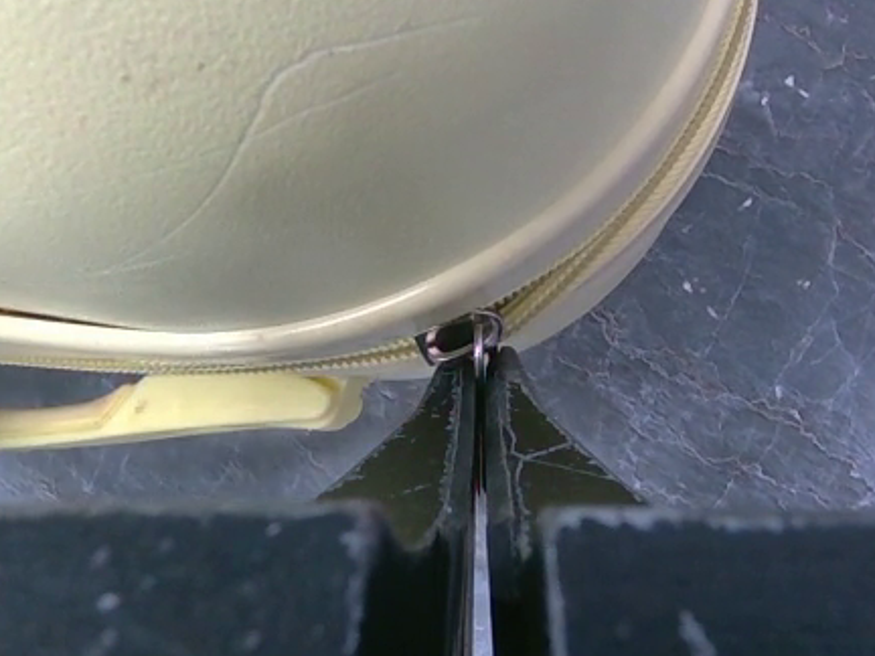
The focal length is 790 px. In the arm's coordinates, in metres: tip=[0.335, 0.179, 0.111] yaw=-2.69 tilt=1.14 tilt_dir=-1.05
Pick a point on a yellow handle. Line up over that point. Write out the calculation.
Yellow handle: pixel (175, 405)
Where the gripper would land: (482, 357)
Offset right in the image ≈ -0.075 m
Offset up in the image ≈ -0.007 m
Image right, in the arm's axes = (cos(yaw), sin(yaw)) = (cos(-2.69), sin(-2.69)) = (-0.900, -0.436)
Image up, in the arm's axes = (-sin(yaw), cos(yaw)) = (0.436, -0.900)
Move = offset right * image right + offset up * image up = -0.075 * (-0.900, -0.436) + (-0.007) * (0.436, -0.900) = (0.064, 0.039) m
New position = tip + move = (0.335, 0.179) + (0.064, 0.039) = (0.399, 0.218) m
Length of the move = sqrt(0.064^2 + 0.039^2) = 0.075 m
Lined up to begin with (within 0.02 m)? 0.075 >= 0.02, so no
